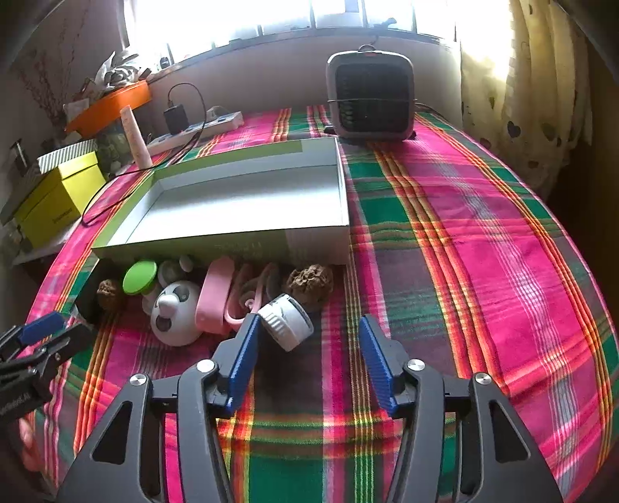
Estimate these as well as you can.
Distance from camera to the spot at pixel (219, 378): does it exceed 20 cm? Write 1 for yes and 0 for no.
0
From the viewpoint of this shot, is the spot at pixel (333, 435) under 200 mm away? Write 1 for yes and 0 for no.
1
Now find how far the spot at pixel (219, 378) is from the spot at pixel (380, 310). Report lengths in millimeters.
99 mm
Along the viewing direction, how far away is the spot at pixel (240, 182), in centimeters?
25.4 cm
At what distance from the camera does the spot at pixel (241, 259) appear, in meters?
0.152 m
